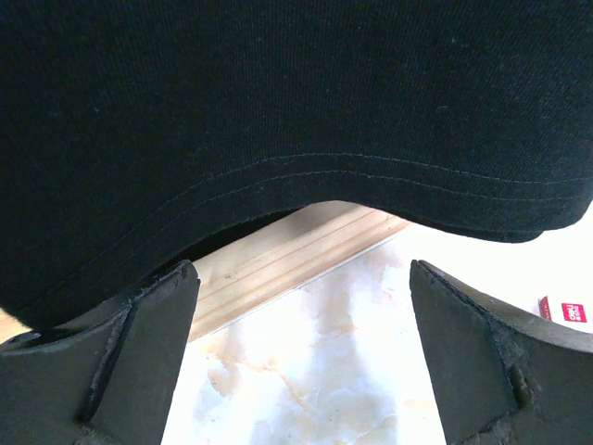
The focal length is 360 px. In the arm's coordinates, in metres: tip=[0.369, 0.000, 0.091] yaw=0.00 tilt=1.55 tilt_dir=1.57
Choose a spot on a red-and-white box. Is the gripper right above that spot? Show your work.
Red-and-white box: at (571, 314)
Going straight down, the gripper lands at: (321, 340)
Gap right in the picture ≈ 0.134 m
Gap up in the picture ≈ 0.003 m
Picture right, in the arm's axes = (cos(yaw), sin(yaw)) = (cos(0.00), sin(0.00)) = (1.000, 0.000)
Picture up, in the arm's axes = (-sin(yaw), cos(yaw)) = (0.000, 1.000)
Move = gap right · picture right + gap up · picture up = 0.134 · (1.000, 0.000) + 0.003 · (0.000, 1.000) = (0.134, 0.003) m
Goal = tip + move = (0.369, 0.000) + (0.134, 0.003) = (0.503, 0.003) m
Length of the move = √(0.134² + 0.003²) = 0.134 m
Lined up (within 0.02 m)? 0.134 ≥ 0.02, so no
